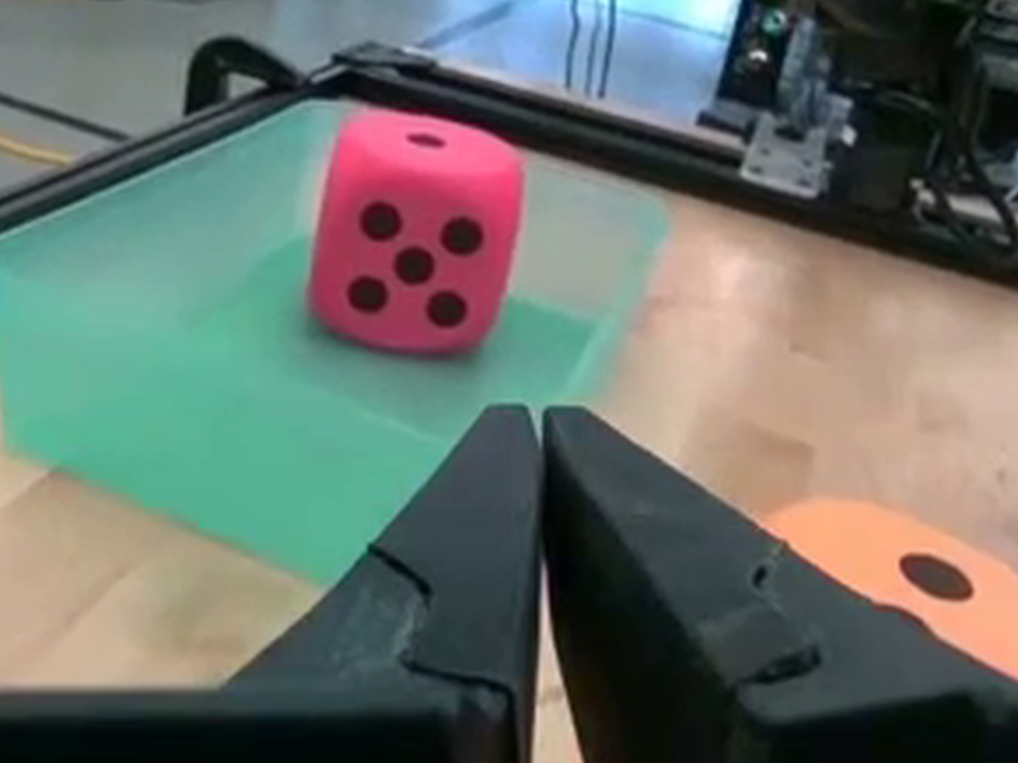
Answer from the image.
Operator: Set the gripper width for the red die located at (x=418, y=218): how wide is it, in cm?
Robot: About 7.8 centimeters
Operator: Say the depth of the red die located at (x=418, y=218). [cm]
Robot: About 45.1 centimeters
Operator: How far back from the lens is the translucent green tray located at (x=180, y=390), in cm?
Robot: About 33.3 centimeters
